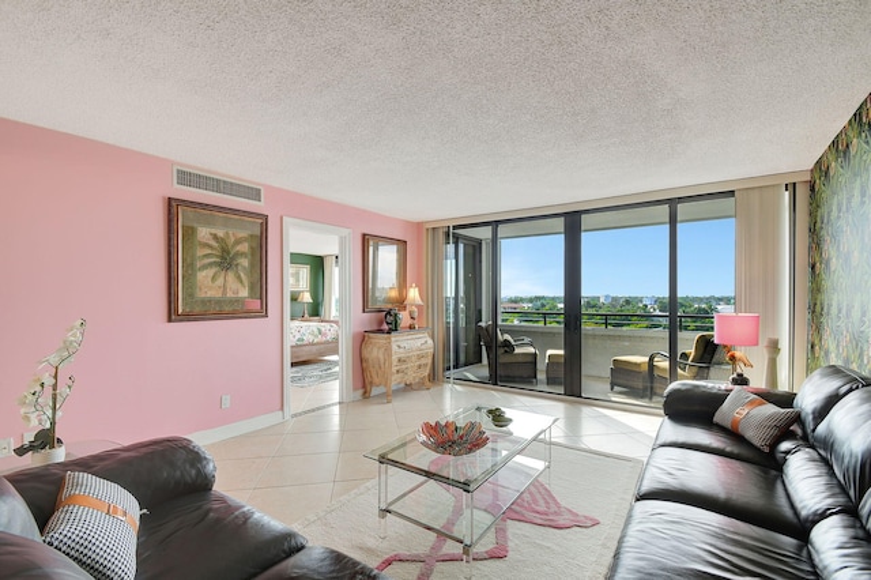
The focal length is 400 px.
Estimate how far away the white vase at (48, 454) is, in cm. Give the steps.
Edges: (30, 461), (66, 452)
True span ≈ 16.6 cm
Span in pixels = √((66 − 30)² + (461 − 452)²) = 37 px
Depth = focal length × true span / span in pixels = 400 × 16.6 / 37 = 179.5 cm
